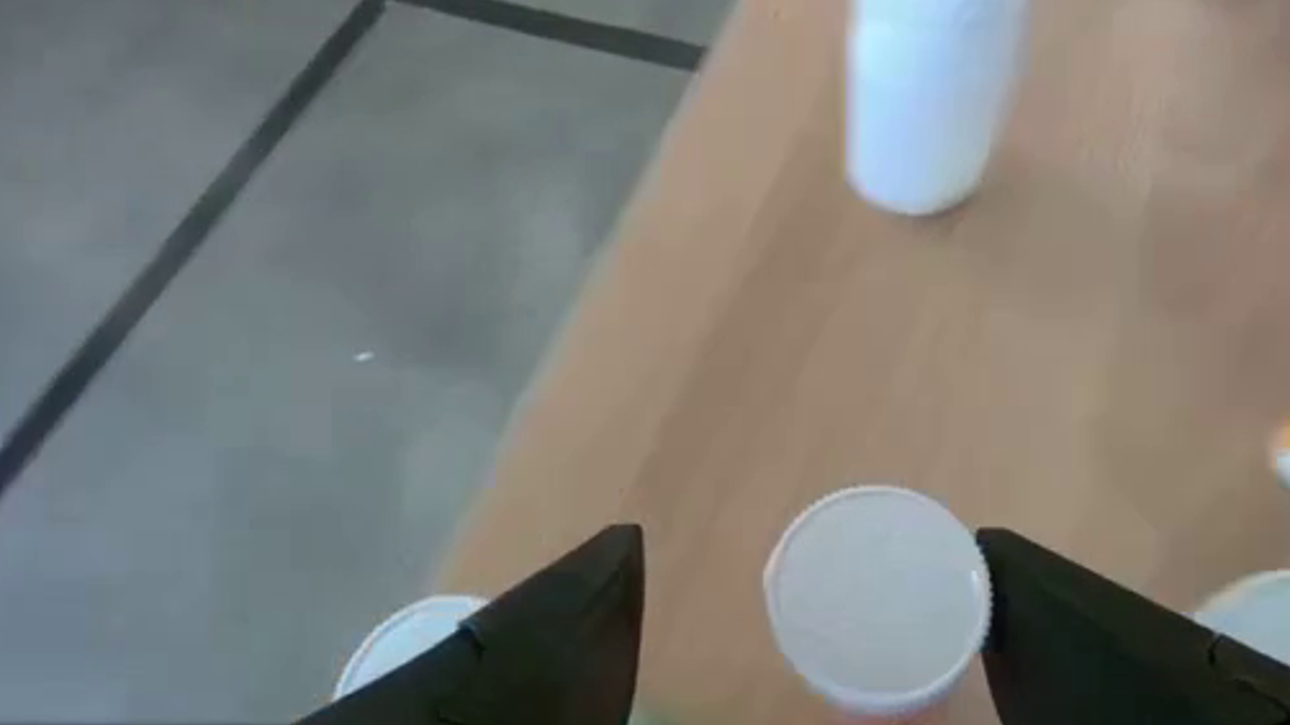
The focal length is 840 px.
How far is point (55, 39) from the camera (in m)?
1.77
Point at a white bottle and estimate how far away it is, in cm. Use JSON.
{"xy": [939, 3], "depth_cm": 14.5}
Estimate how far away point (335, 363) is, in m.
1.37
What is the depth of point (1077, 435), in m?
0.17
